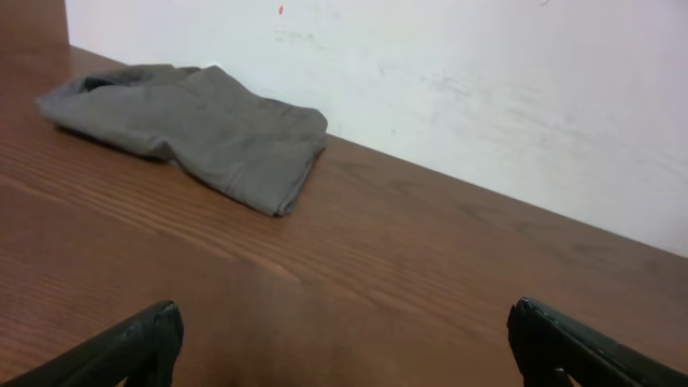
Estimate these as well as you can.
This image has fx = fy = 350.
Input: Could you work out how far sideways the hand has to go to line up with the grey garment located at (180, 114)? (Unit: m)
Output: left by 0.205 meters
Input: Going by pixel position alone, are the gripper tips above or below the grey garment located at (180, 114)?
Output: below
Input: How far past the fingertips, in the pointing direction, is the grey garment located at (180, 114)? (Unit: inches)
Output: 14.0 inches
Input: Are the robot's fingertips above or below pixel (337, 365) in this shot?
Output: above
